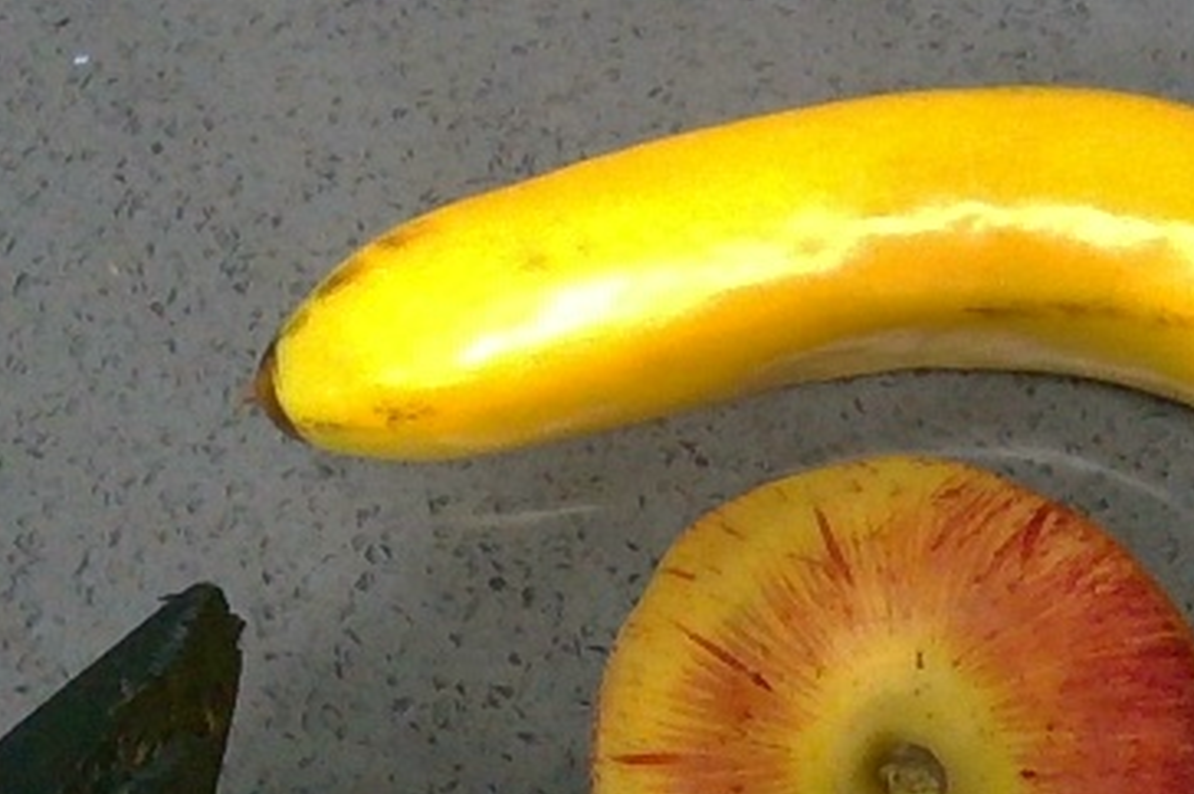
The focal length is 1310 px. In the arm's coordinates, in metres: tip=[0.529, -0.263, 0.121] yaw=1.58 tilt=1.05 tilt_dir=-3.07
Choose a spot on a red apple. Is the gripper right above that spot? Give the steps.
Red apple: pixel (920, 775)
Where the gripper would land: (759, 698)
Gap right in the picture ≈ 0.015 m
Gap up in the picture ≈ -0.007 m
Picture right, in the arm's axes = (cos(yaw), sin(yaw)) = (cos(1.58), sin(1.58)) = (-0.009, 1.000)
Picture up, in the arm's axes = (-sin(yaw), cos(yaw)) = (-1.000, -0.009)
Move = gap right × picture right + gap up × picture up = 0.015 × (-0.009, 1.000) + (-0.007) × (-1.000, -0.009) = (0.007, 0.015) m
Target = tip + move = (0.529, -0.263) + (0.007, 0.015) = (0.536, -0.248) m
Distance to move = √(0.007² + 0.015²) = 0.017 m
Lined up (within 0.02 m)? 0.017 < 0.02, so yes
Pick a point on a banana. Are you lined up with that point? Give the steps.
Banana: pixel (972, 264)
Where the gripper would land: (759, 698)
Gap right in the picture ≈ 0.031 m
Gap up in the picture ≈ 0.063 m
Picture right, in the arm's axes = (cos(yaw), sin(yaw)) = (cos(1.58), sin(1.58)) = (-0.009, 1.000)
Picture up, in the arm's axes = (-sin(yaw), cos(yaw)) = (-1.000, -0.009)
Move = gap right × picture right + gap up × picture up = 0.031 × (-0.009, 1.000) + 0.063 × (-1.000, -0.009) = (-0.063, 0.030) m
Target = tip + move = (0.529, -0.263) + (-0.063, 0.030) = (0.466, -0.233) m
Distance to move = √((-0.063)² + 0.030²) = 0.070 m
Lined up (within 0.02 m)? 0.070 ≥ 0.02, so no
